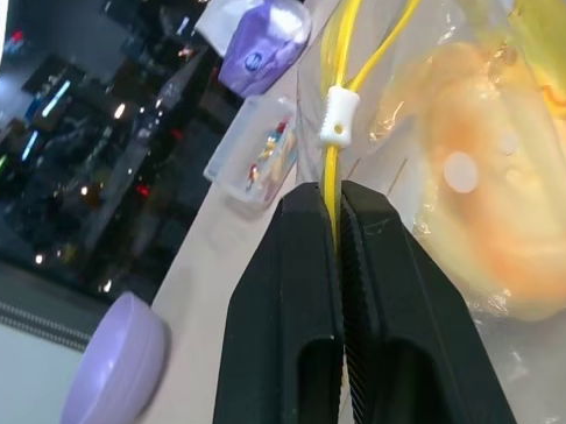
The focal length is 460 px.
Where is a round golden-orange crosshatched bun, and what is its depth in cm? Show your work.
Location: (514, 218)
Opposite edges: (501, 70), (521, 318)
Size in the image = √((521 - 501)² + (318 - 70)²) = 249 px
Real size ≈ 7.9 cm
Distance = focal length × real size / size in the image = 460 × 7.9 / 249 = 14.6 cm
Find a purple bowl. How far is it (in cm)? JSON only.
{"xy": [118, 373], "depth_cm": 40.7}
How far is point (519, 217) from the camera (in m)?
0.137
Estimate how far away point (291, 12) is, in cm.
57.6
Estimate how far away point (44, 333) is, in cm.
84.8
